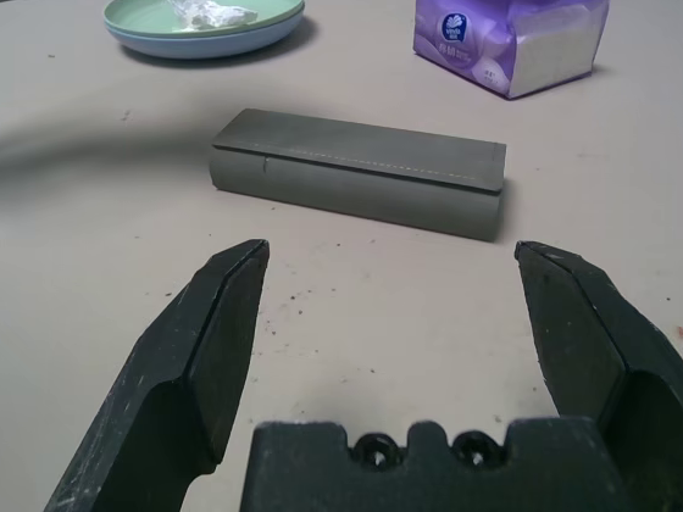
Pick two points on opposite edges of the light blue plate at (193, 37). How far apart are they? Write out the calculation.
Physical size ≈ 14.8 cm
Opposite edges: (121, 43), (291, 31)
Size in the image = √((291 - 121)² + (43 - 31)²) = 170 px
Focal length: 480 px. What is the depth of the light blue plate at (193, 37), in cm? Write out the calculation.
Depth = focal length · physical size / size in the image = 480 · 14.8 / 170 = 41.8 cm
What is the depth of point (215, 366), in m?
0.087
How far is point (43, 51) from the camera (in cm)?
42.9
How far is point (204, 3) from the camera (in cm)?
40.4
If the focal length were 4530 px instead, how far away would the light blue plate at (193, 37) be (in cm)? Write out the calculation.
Depth = focal length · physical size / size in the image = 4530 · 14.8 / 170 = 394.4 cm
